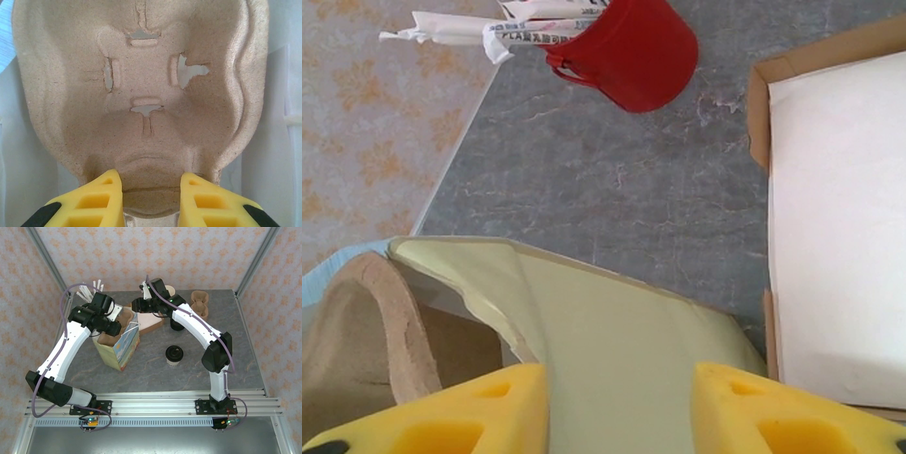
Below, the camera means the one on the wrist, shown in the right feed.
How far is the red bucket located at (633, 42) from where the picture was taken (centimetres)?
36 centimetres
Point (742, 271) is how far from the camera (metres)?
0.35 metres
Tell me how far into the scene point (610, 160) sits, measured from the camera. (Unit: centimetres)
44 centimetres
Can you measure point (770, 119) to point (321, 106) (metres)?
0.45 metres
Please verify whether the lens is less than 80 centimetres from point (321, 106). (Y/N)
Y
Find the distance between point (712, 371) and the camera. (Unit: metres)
0.09 metres
